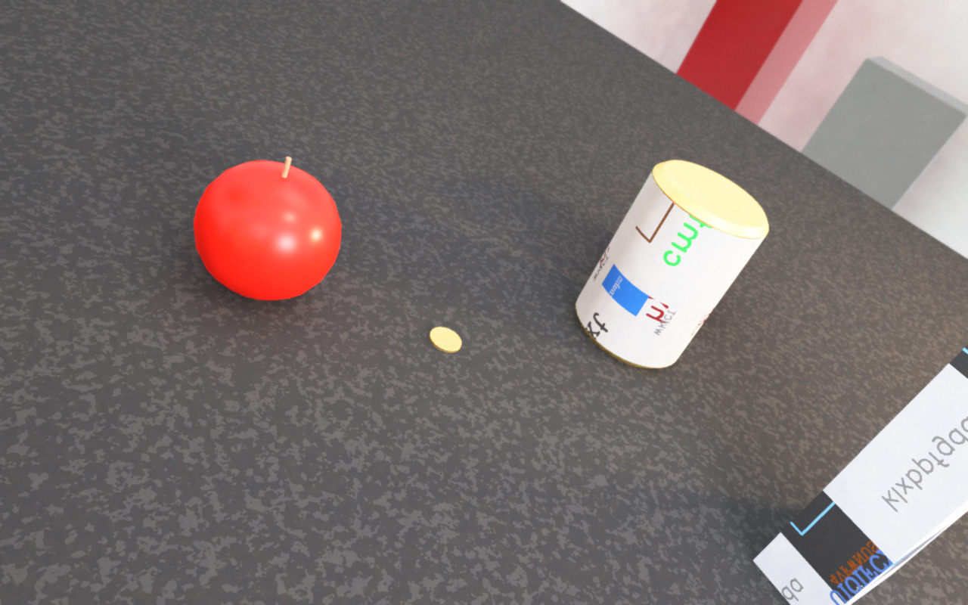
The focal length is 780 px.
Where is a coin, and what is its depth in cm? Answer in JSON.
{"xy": [445, 339], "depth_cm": 42.7}
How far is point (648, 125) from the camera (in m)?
0.85
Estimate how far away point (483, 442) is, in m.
0.38
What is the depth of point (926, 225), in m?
3.04
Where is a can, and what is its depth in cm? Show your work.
Position in the image: (669, 264)
Opposite edges: (608, 353), (725, 178)
Apparent size = √((725 − 608)² + (353 − 178)²) = 211 px
True size ≈ 12.5 cm
Distance from the camera = focal length × true size ÷ apparent size = 780 × 12.5 ÷ 211 = 46.2 cm
